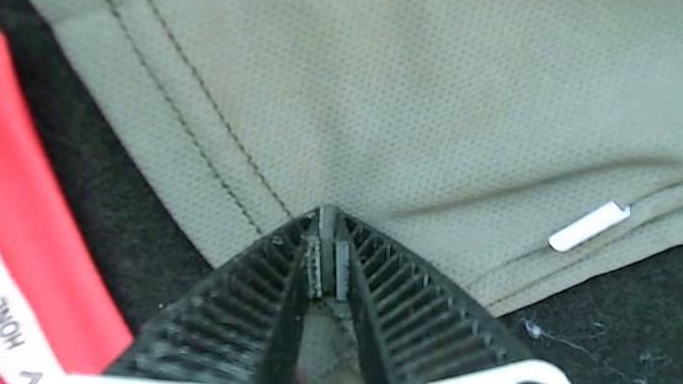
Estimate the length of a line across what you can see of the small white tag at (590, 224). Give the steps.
Actual size: about 2.2 cm
Edge pixels: (551, 247), (623, 206)
Apparent size = sqrt((623 - 551)^2 + (247 - 206)^2) = 83 px
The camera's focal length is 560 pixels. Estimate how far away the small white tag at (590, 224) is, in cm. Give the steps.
Depth = focal length * actual size / apparent size = 560 * 2.2 / 83 = 14.8 cm
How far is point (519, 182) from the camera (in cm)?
14.4
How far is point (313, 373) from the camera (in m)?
0.15
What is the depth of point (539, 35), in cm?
14.3
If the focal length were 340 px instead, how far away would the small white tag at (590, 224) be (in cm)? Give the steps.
Depth = focal length * actual size / apparent size = 340 * 2.2 / 83 = 9.0 cm
